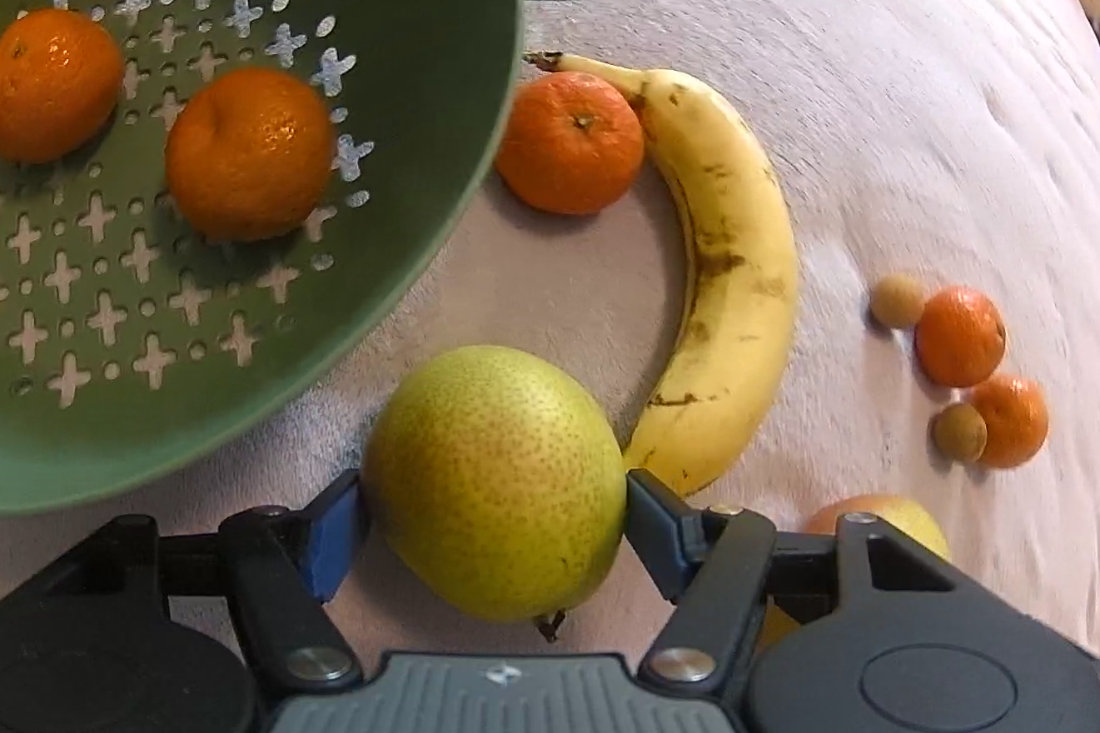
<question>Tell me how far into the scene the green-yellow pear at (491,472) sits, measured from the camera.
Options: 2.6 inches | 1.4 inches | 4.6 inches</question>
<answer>4.6 inches</answer>
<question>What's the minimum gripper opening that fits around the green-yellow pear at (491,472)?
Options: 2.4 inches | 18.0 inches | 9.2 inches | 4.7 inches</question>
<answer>2.4 inches</answer>
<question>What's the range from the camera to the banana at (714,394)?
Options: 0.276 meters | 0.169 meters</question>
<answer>0.169 meters</answer>
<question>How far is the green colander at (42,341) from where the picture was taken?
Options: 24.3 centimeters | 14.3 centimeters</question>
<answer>14.3 centimeters</answer>
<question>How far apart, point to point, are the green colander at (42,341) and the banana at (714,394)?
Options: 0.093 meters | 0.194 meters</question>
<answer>0.194 meters</answer>
